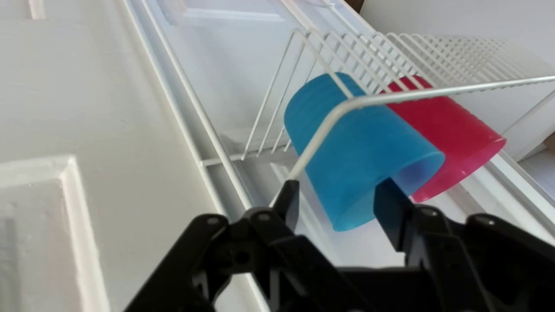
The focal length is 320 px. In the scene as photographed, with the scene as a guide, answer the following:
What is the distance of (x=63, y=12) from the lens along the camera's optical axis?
30.6 centimetres

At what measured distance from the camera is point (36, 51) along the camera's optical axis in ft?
0.867

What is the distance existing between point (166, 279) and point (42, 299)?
12.0 centimetres

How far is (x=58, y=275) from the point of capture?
6.68 inches

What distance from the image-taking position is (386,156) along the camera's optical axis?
0.150m

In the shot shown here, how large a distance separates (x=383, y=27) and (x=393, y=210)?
1.105 metres

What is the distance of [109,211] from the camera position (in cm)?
19.5

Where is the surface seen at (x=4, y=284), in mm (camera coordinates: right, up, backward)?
(-139, -64, -160)

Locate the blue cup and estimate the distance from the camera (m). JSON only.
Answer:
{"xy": [360, 152], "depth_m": 0.154}

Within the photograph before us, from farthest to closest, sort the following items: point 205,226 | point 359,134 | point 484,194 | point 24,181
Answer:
point 484,194
point 24,181
point 359,134
point 205,226

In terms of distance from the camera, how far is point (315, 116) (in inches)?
7.31

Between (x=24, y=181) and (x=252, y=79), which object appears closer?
(x=24, y=181)

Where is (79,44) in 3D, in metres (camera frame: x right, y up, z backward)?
(-0.178, 0.101, -0.283)

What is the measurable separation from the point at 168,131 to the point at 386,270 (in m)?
0.200

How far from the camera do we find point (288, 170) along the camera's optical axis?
0.269 meters

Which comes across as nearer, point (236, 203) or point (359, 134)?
point (359, 134)

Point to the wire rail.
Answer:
(390, 97)

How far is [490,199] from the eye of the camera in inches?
12.44

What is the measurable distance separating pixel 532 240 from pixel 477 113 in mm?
937
